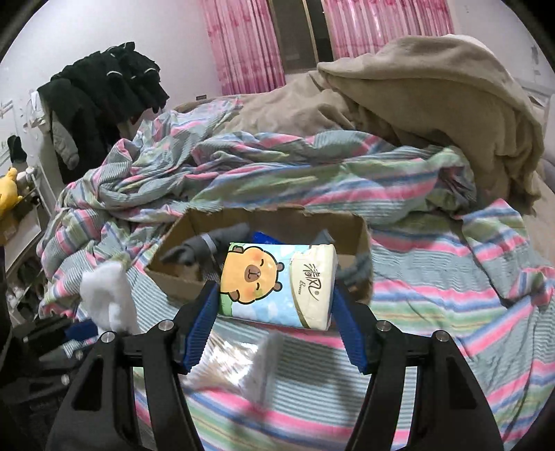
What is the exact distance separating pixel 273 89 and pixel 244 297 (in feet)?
9.070

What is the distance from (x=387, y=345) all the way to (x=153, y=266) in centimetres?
26.1

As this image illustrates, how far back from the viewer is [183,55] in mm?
1740

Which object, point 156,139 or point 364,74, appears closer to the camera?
point 364,74

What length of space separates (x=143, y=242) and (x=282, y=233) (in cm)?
30.2

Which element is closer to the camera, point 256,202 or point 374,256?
point 374,256

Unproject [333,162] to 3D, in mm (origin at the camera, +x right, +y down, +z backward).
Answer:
(90, -100, -309)

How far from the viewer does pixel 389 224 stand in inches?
11.31

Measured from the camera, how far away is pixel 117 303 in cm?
11.4

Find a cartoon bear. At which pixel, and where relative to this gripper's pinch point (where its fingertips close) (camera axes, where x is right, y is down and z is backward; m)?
[277,284], offset (0.001, -0.007, 0.021)

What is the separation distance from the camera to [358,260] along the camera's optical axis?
0.191 m

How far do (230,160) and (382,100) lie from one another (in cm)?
27.6

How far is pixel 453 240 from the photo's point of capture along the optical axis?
0.801ft

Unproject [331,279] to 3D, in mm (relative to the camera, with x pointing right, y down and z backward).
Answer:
(29, 26, -104)

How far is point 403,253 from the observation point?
268 mm

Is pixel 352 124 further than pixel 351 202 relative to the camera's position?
Yes

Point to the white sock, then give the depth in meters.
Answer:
(107, 299), 0.111 meters

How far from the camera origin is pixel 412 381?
0.446ft

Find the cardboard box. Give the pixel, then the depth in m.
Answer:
(277,218), 0.279 m

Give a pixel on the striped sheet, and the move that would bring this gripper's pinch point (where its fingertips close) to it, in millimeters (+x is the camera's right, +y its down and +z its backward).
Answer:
(433, 299), offset (189, 49, -63)

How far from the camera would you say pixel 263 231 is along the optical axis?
0.295 metres
